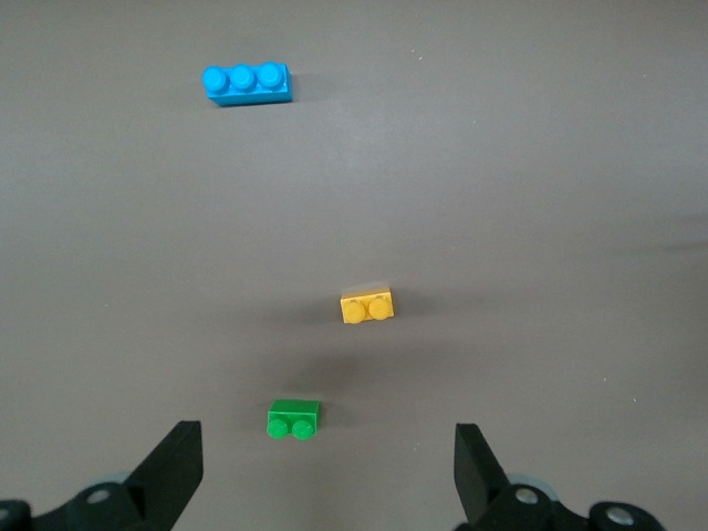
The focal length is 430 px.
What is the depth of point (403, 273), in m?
0.56
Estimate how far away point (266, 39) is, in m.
0.52
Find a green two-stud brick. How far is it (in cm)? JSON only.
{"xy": [295, 417], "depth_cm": 54.8}
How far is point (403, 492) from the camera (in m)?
0.60
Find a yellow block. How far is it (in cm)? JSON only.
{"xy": [367, 304], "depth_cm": 52.2}
